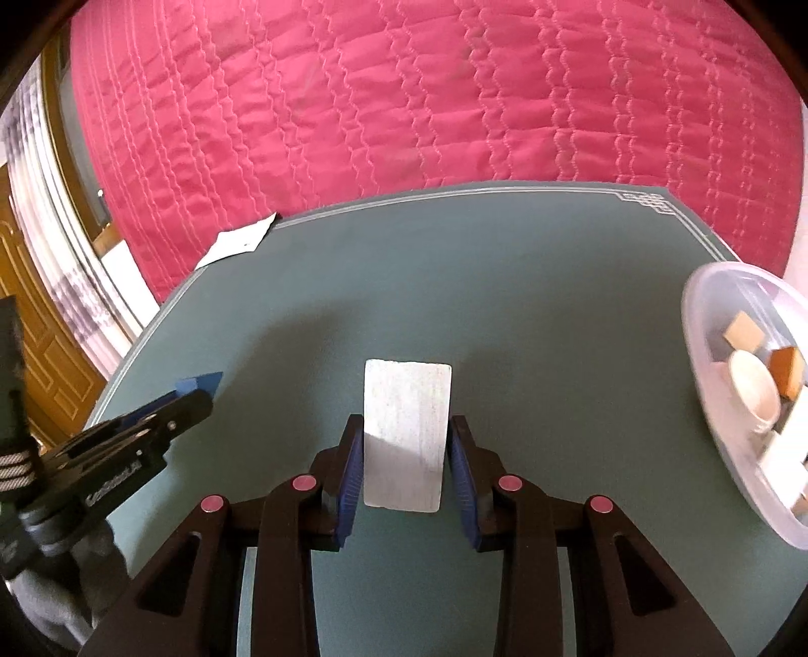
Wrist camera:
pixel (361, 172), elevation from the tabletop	0.044 m
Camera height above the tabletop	0.145 m
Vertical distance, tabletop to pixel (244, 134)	0.174 m
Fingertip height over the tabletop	0.029 m
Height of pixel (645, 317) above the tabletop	0.000 m
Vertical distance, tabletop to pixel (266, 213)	0.021 m
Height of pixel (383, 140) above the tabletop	0.085 m
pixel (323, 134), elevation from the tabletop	0.120 m
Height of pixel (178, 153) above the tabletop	0.214 m
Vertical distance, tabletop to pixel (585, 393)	0.000 m
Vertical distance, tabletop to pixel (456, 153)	0.048 m
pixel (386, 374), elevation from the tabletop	0.065 m
